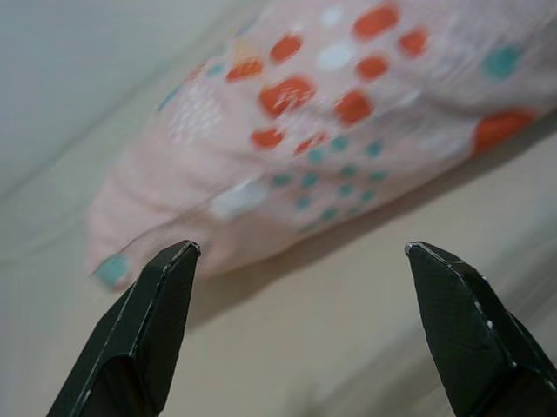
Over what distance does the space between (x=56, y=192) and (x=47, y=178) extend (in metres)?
0.099

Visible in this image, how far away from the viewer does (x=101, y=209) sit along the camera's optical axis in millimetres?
328

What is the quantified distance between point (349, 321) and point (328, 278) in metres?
0.048

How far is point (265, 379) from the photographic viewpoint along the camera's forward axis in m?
0.329

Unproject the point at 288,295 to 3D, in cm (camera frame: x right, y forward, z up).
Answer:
(0.8, 36.5, -9.2)

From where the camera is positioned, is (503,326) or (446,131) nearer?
(503,326)

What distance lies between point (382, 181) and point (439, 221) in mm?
76

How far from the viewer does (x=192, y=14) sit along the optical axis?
0.883 m

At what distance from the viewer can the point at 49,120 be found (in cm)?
86.9

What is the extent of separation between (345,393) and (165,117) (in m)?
0.308

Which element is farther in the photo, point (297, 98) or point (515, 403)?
point (297, 98)

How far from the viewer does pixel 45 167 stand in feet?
3.002

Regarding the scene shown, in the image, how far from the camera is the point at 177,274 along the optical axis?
9.1 cm

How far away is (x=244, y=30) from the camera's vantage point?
37.4 cm

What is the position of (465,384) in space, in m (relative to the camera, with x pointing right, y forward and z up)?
(0.041, 0.078, -0.039)

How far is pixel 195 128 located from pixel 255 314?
19.7 cm

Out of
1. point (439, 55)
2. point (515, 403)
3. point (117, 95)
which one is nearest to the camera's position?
point (515, 403)

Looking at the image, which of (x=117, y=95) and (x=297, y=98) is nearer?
(x=297, y=98)

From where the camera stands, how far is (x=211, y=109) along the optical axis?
323 mm

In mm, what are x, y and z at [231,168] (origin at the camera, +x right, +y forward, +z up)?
(-41, 299, 32)

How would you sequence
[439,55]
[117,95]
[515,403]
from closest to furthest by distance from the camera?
1. [515,403]
2. [439,55]
3. [117,95]

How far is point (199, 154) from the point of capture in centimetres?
30.8
